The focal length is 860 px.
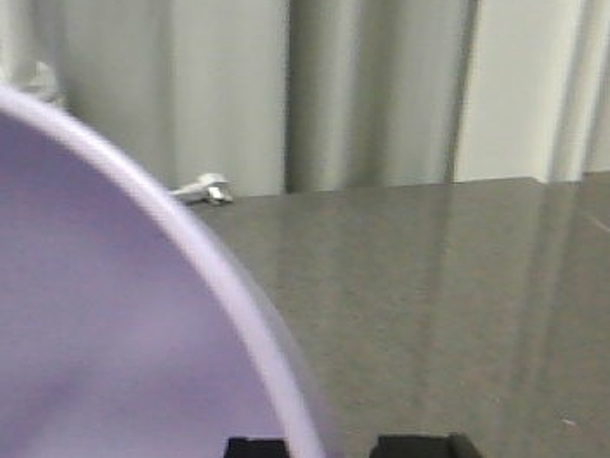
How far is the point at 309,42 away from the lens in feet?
3.401

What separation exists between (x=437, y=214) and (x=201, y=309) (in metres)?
0.909

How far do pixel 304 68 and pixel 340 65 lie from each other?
44 mm

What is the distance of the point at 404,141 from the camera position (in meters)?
1.121

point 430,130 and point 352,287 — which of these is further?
point 430,130

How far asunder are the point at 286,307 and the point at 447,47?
1.441 feet

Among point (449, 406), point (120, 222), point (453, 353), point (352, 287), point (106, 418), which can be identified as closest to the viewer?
point (120, 222)

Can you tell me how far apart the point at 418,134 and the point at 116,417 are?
0.982 metres

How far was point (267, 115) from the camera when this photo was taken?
1.031m

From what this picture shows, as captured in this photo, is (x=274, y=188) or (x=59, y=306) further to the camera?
(x=274, y=188)

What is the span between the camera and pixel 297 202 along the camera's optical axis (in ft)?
3.446

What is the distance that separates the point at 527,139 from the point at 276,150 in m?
0.342

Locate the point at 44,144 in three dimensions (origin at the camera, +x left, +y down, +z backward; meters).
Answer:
(0.038, -0.012, -0.128)

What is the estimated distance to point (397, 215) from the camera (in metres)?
1.022

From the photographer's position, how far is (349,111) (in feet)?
3.499

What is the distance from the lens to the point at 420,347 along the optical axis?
0.753m

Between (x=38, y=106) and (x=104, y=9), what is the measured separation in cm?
88.4

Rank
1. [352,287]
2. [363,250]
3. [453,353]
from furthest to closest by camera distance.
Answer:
[363,250]
[352,287]
[453,353]

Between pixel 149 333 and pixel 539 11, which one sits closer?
pixel 149 333

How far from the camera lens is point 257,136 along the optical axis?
3.412 feet

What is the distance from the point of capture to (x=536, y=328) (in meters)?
0.791

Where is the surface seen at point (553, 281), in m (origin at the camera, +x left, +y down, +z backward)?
(-0.258, 0.055, -0.880)

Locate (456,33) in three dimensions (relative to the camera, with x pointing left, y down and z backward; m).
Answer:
(-0.186, -0.239, -1.061)
